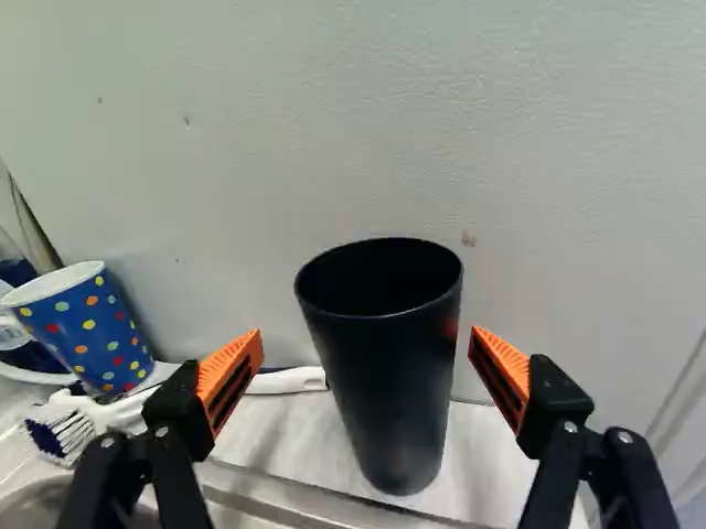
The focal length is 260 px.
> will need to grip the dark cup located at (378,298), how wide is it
71 millimeters.
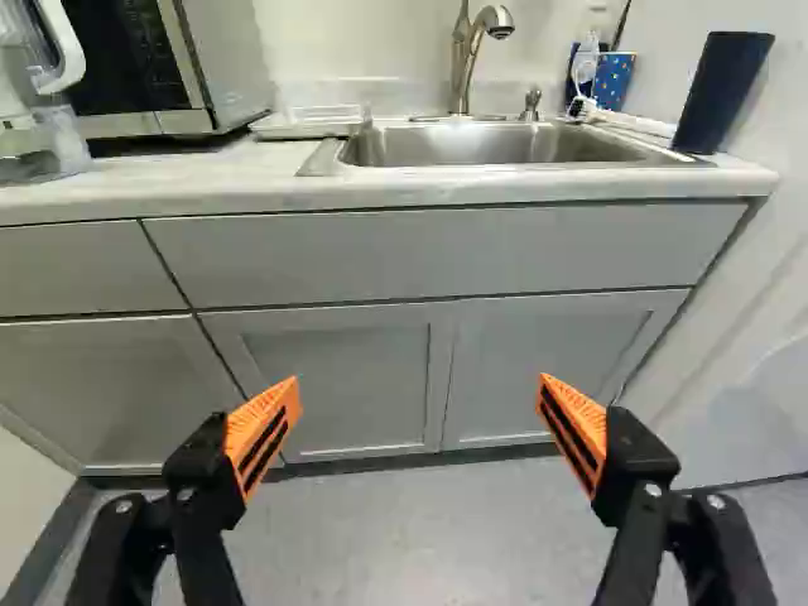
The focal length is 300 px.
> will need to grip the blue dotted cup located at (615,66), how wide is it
81 millimeters.
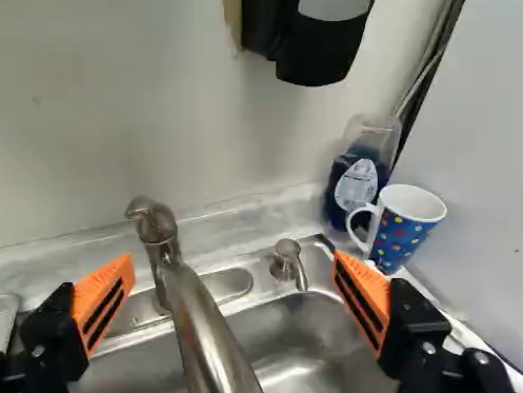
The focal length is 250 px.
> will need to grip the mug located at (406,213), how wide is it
87 millimeters.
